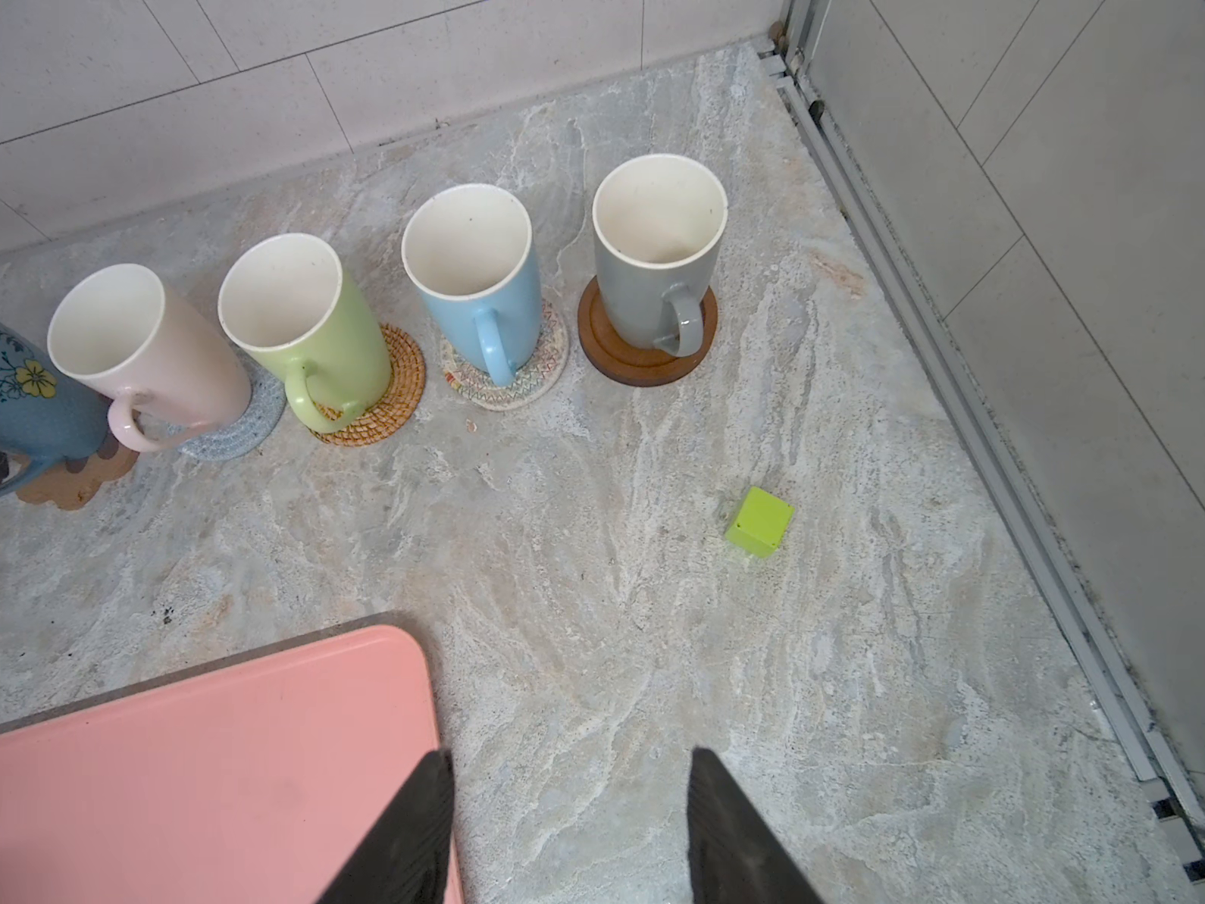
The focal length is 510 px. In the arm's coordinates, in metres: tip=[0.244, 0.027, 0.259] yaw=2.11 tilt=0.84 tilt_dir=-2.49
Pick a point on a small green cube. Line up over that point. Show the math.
Small green cube: at (760, 524)
Spot straight below the gripper: (611, 718)
Offset right in the picture ≈ 0.099 m
Offset up in the picture ≈ 0.109 m
Picture right, in the arm's axes = (cos(yaw), sin(yaw)) = (cos(2.11), sin(2.11)) = (-0.513, 0.858)
Picture up, in the arm's axes = (-sin(yaw), cos(yaw)) = (-0.858, -0.513)
Move = offset right × picture right + offset up × picture up = 0.099 × (-0.513, 0.858) + 0.109 × (-0.858, -0.513) = (-0.144, 0.029) m
New position = tip + move = (0.244, 0.027) + (-0.144, 0.029) = (0.100, 0.056) m
Length of the move = √((-0.144)² + 0.029²) = 0.147 m
Lined up before the move (within 0.02 m)? 0.147 ≥ 0.02, so no
